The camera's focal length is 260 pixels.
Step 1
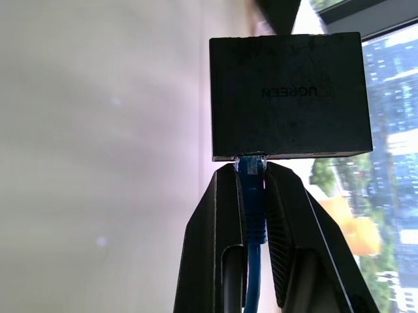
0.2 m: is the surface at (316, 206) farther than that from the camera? No
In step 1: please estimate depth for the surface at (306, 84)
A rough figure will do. Around 0.10 m
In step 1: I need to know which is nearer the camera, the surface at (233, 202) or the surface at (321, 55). The surface at (233, 202)
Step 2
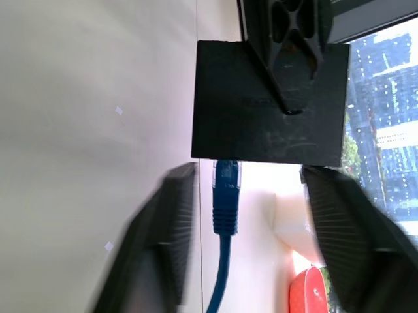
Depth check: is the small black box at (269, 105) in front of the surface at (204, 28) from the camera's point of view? Yes
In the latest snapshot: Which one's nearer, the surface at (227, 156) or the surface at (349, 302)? The surface at (349, 302)
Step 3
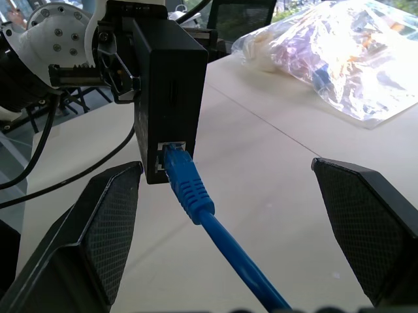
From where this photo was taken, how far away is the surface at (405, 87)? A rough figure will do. Around 0.36 m
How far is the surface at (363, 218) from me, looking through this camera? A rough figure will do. Around 0.07 m
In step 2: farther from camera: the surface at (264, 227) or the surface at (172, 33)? The surface at (264, 227)
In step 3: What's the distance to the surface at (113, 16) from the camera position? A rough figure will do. Around 0.15 m
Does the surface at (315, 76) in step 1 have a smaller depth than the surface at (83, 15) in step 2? Yes
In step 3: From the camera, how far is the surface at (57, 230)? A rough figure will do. Around 0.06 m
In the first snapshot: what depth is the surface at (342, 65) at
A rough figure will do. Around 0.10 m
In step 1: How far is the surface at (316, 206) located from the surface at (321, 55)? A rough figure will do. Around 0.06 m
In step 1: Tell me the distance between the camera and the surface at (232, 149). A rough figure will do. Around 0.09 m
